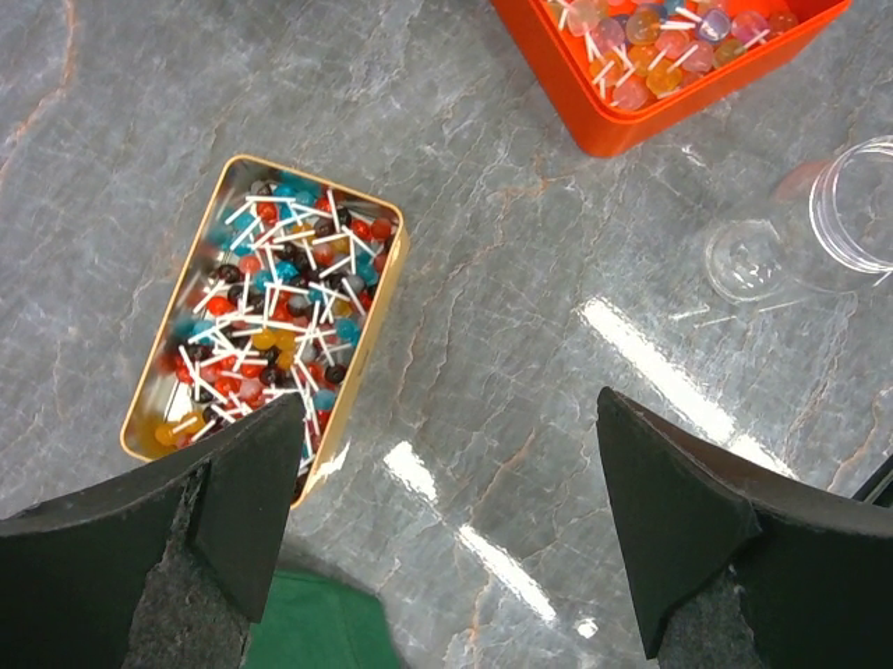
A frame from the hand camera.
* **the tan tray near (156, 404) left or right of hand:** left
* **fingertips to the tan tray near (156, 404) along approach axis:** 0.11 metres
